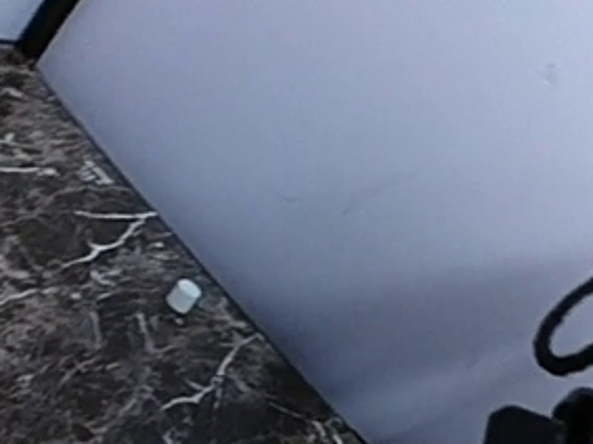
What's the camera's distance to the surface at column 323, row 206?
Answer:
about 78.6 centimeters
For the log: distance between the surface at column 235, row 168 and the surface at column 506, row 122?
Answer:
about 30.6 centimeters
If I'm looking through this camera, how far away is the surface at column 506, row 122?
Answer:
about 69.8 centimeters
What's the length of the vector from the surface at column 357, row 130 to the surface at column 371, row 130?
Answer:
about 1.6 centimeters
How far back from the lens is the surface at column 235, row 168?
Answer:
about 82.3 centimeters
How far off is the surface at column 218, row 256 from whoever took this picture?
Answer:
about 84.3 centimeters
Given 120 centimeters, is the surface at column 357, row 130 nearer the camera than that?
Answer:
yes
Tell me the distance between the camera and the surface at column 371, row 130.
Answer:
about 75.6 centimeters
